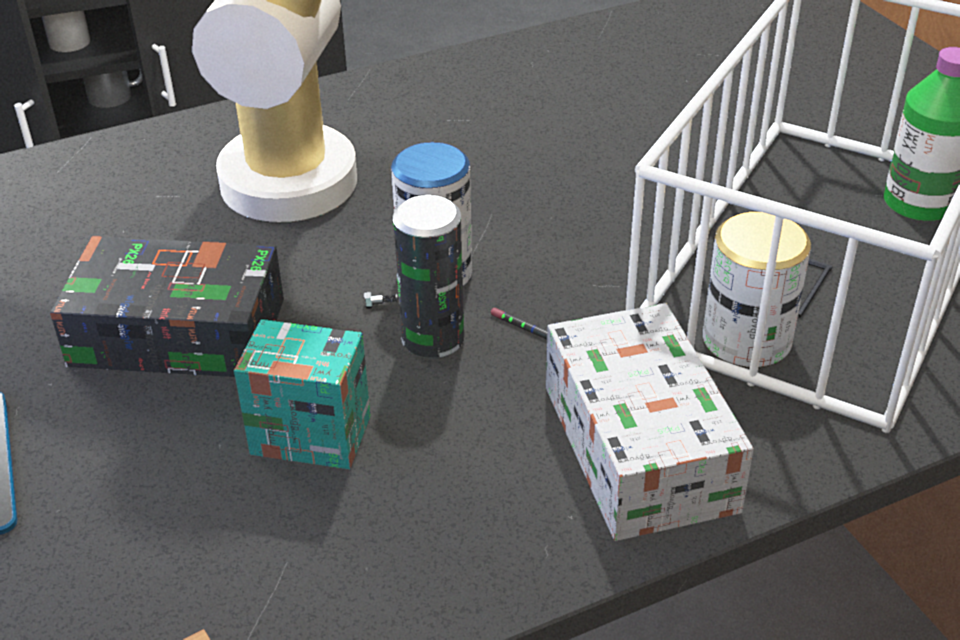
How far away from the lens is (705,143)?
3.575 ft

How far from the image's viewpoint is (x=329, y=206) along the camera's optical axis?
1217 millimetres

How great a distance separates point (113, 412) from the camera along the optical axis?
1.018 m

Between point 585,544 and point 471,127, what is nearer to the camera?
point 585,544

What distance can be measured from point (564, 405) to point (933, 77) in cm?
47.2

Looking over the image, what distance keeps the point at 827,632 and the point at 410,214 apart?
1.091m

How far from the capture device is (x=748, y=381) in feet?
3.371

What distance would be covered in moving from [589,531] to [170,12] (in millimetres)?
1653

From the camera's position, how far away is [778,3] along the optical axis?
3.815 feet

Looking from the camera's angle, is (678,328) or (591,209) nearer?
(678,328)

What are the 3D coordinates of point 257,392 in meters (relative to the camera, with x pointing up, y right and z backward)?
(-0.053, -0.163, -0.932)

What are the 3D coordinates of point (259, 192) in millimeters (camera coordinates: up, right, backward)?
(120, -207, -1192)

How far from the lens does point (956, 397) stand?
3.339 feet

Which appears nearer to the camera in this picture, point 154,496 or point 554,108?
point 154,496

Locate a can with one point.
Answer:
(430, 276)

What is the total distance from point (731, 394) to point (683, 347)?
86mm

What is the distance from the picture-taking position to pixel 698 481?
891mm

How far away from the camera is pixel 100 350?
1.042 meters
